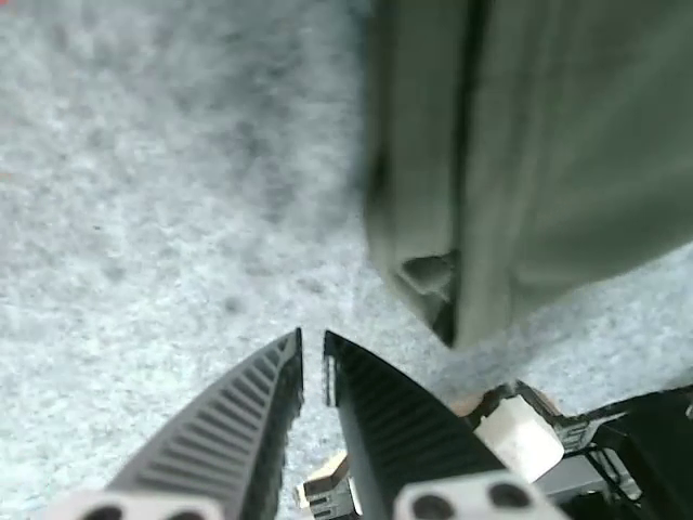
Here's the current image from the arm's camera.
How far from the camera would you say the surface at [355, 127] is, in metres? 0.120 m
What depth does the camera see the surface at [73, 476] at, in metres? 0.197 m
which one closer to camera, the surface at [362, 332] or the surface at [432, 410]? the surface at [432, 410]
How much distance lies between the surface at [39, 61] and the surface at [213, 291], point to point, in metres? 0.073 m
Distance between the surface at [432, 410] and the surface at [355, 127] please
I need it in metres. 0.068 m
How far into the scene is the surface at [95, 168], counting from the camera, in metres? 0.113 m
